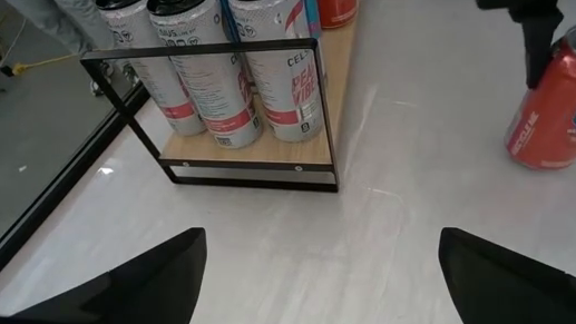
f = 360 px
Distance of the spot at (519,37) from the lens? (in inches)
18.6 in
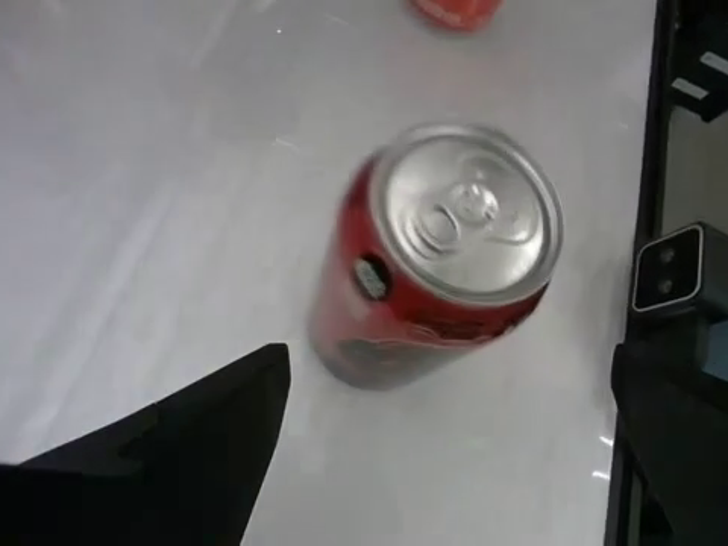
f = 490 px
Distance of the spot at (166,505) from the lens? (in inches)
2.5 in
